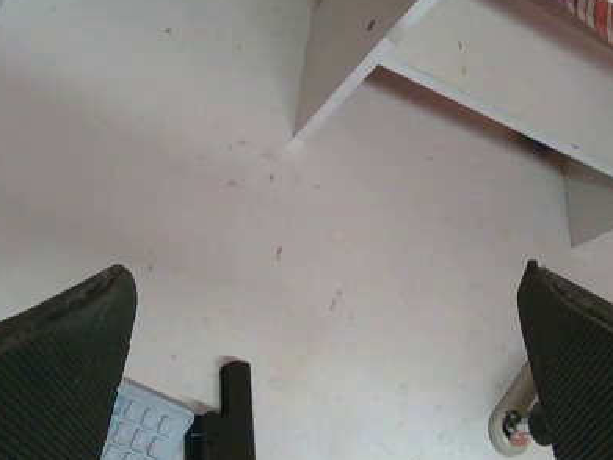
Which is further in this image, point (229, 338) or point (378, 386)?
point (378, 386)

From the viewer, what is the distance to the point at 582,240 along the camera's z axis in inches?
24.24

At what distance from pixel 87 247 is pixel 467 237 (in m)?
0.330

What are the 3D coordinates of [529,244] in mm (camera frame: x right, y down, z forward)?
(219, 14, 596)

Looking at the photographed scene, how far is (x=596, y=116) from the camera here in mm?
510

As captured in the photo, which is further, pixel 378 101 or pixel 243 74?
pixel 378 101

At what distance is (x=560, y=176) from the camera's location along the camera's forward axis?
660mm

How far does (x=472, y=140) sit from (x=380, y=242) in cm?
18.1

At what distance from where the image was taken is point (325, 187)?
508mm

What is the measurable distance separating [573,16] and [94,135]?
0.508m

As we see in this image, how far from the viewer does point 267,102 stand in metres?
0.514

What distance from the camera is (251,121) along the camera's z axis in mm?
500

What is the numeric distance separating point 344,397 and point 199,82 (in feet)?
0.874

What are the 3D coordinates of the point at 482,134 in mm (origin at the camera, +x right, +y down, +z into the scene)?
(182, -99, 628)

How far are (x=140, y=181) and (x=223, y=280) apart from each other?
0.091m

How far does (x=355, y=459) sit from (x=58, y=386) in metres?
0.354

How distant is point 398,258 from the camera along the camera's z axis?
515mm

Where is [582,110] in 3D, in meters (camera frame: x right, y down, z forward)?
(0.233, -0.100, 0.504)

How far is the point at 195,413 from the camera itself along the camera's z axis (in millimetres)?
393

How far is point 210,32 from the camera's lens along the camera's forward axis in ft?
1.692

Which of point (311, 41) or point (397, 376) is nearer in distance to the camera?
point (397, 376)

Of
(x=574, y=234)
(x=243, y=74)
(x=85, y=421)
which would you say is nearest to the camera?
(x=85, y=421)

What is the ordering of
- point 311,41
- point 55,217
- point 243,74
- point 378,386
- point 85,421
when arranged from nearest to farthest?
point 85,421 < point 55,217 < point 378,386 < point 243,74 < point 311,41
